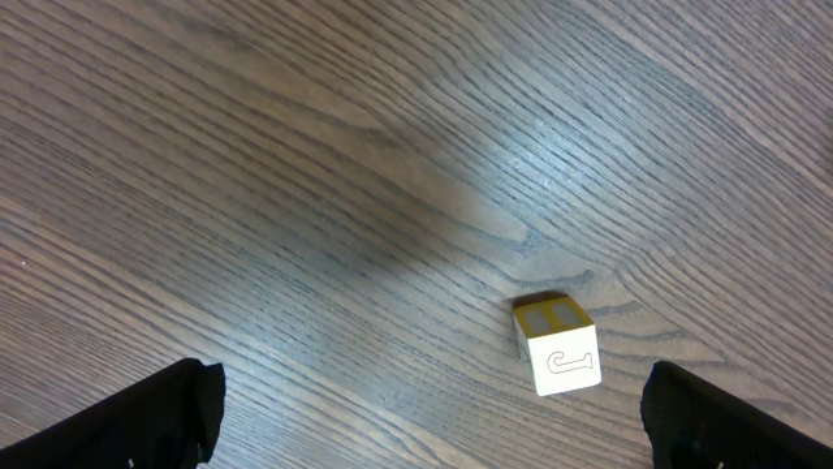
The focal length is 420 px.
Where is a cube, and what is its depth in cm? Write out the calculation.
Pixel: (553, 325)
Opposite edges: (549, 300), (567, 390)
Size in pixels = √((567 − 549)² + (390 − 300)²) = 92 px
Real size ≈ 4.1 cm
Depth = focal length × real size / size in pixels = 420 × 4.1 / 92 = 18.7 cm
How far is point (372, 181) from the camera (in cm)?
19.1
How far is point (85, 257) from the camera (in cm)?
19.8
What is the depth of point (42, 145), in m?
0.183
